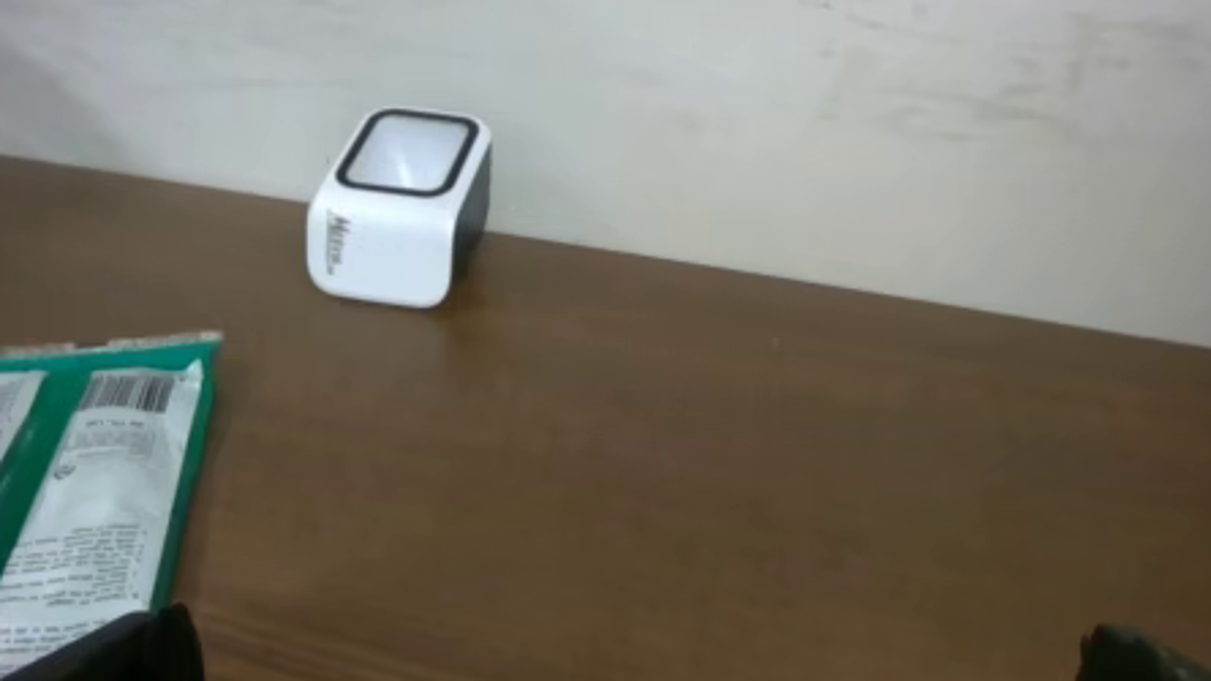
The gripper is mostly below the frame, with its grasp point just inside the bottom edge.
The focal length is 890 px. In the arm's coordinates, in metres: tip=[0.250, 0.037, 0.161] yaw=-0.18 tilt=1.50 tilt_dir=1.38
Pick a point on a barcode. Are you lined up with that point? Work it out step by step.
Barcode: at (118, 390)
Going straight down, the gripper lands: below the image
Gap right in the image ≈ -0.219 m
Gap up in the image ≈ 0.274 m
Image right, in the arm's axes = (cos(yaw), sin(yaw)) = (cos(-0.18), sin(-0.18)) = (0.984, -0.179)
Image up, in the arm's axes = (-sin(yaw), cos(yaw)) = (0.179, 0.984)
Move = gap right · image right + gap up · image up = -0.219 · (0.984, -0.179) + 0.274 · (0.179, 0.984) = (-0.166, 0.309) m
New position = tip + move = (0.250, 0.037) + (-0.166, 0.309) = (0.084, 0.346) m
Distance to move = √((-0.166)² + 0.309²) = 0.351 m
Lined up (within 0.02 m)? 0.351 ≥ 0.02, so no
